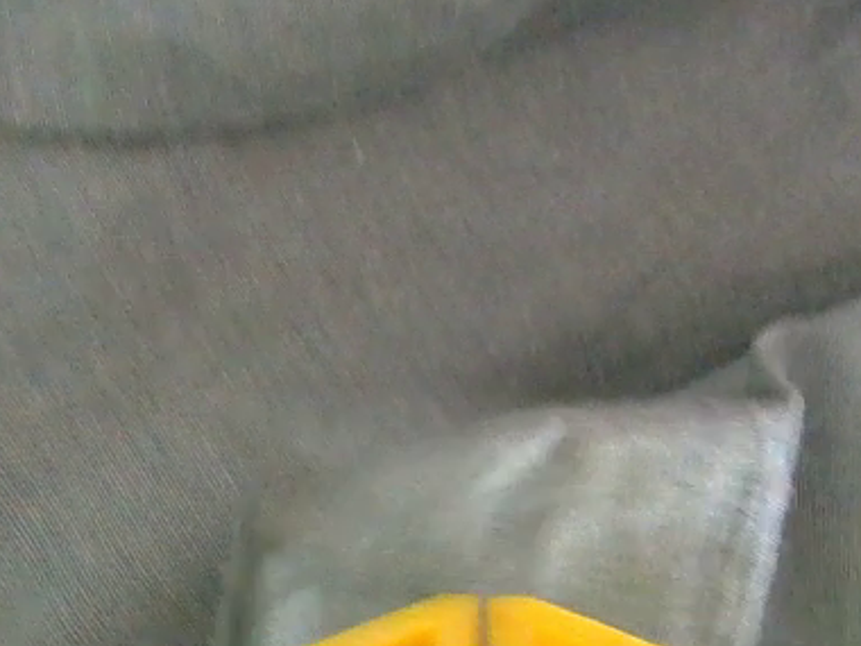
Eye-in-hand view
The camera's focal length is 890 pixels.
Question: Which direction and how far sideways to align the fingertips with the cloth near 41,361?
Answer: Roughly 0.06 metres to the left.

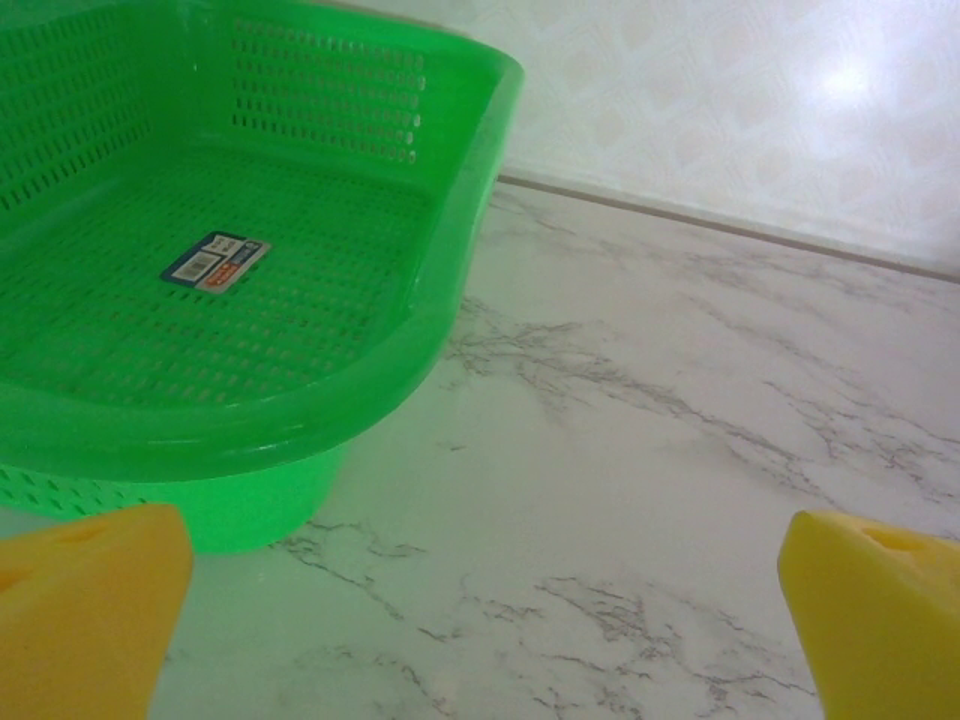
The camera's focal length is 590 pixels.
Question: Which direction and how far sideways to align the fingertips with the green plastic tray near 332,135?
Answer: Roughly 0.11 metres to the left.

